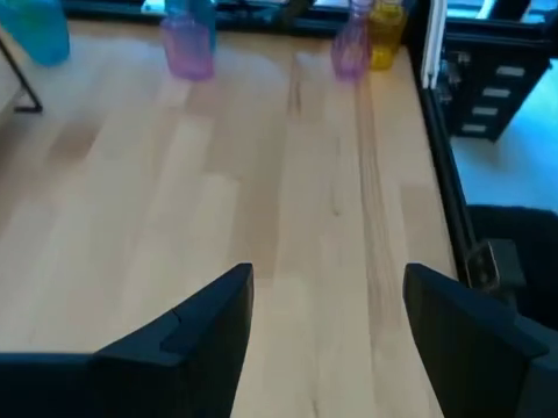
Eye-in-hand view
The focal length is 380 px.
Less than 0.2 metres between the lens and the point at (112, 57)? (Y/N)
N
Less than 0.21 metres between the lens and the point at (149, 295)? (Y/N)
N
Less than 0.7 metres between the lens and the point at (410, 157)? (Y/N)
Y
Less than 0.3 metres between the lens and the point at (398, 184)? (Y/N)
N
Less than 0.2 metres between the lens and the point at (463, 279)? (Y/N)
N
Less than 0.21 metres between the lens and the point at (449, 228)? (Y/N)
N
